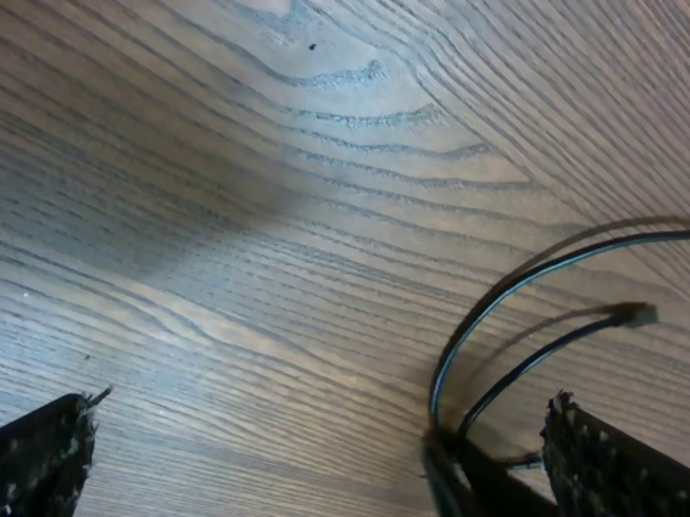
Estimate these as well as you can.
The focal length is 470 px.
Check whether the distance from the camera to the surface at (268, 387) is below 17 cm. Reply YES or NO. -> NO
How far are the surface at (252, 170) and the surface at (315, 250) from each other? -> 4.5 cm or so.
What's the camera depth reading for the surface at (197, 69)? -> About 15.9 cm from the camera.
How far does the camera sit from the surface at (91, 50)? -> Approximately 14.7 cm.
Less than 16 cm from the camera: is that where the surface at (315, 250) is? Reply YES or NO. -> NO
